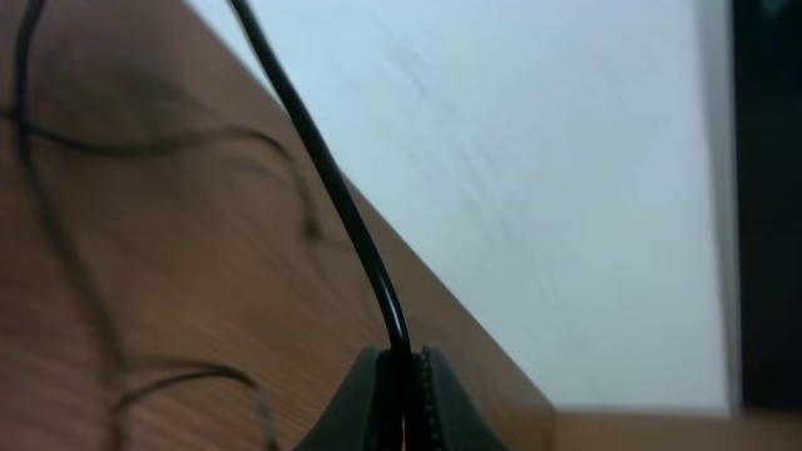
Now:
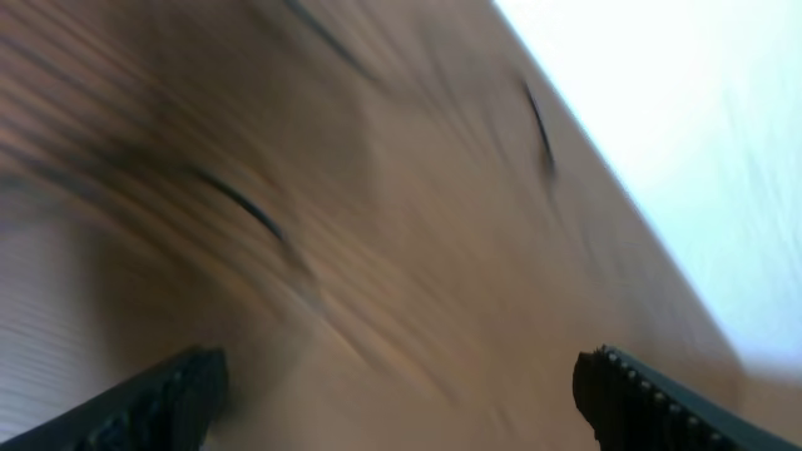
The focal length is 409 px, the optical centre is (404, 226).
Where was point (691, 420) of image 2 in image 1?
on the gripper
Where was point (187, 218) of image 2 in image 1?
out of view
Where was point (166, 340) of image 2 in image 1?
out of view
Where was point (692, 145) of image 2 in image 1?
[452, 199]
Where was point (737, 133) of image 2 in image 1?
[483, 188]
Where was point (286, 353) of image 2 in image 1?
out of view
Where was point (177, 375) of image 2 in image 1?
on the gripper
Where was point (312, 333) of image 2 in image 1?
out of view
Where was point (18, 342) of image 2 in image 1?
out of view
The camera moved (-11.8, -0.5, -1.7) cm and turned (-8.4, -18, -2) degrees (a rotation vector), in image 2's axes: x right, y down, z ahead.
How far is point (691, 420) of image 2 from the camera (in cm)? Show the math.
Match in image 1: it moves with the camera, so can't triangulate
Estimated depth ≈ 6.3 cm
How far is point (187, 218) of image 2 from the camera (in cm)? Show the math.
Match in image 1: out of view, so can't triangulate
Estimated depth ≈ 21.7 cm
